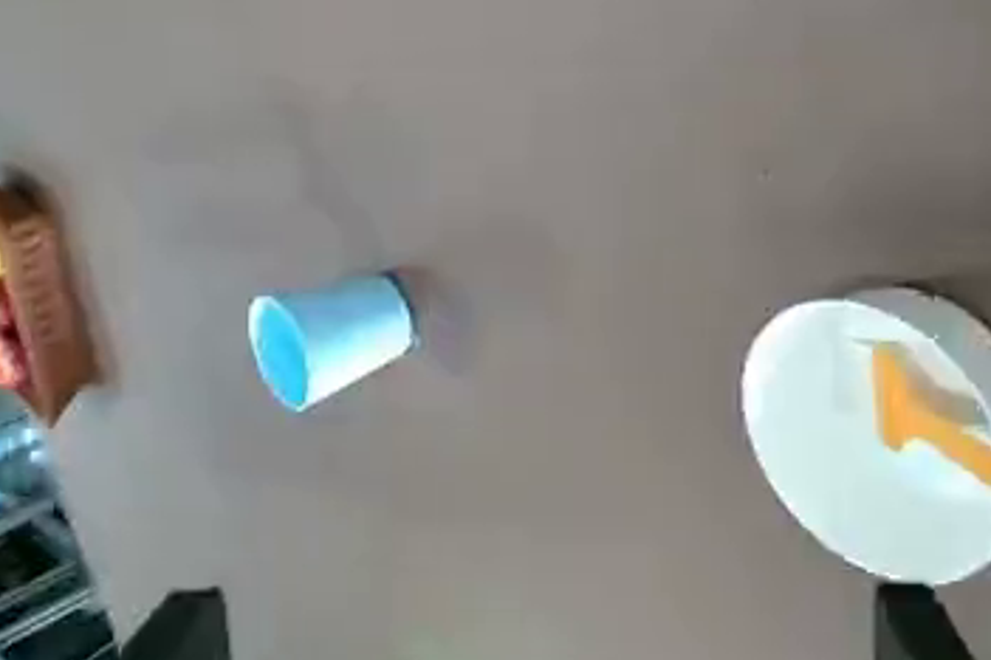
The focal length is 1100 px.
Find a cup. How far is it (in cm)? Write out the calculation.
Pixel: (320, 342)
Edge pixels: (256, 357), (414, 328)
Apparent size = sqrt((414 - 256)**2 + (357 - 328)**2) = 161 px
Actual size ~ 10.4 cm
Distance = focal length * actual size / apparent size = 1100 * 10.4 / 161 = 71.1 cm
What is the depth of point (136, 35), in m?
0.907
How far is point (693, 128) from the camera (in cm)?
50.1
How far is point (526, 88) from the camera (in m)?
0.575
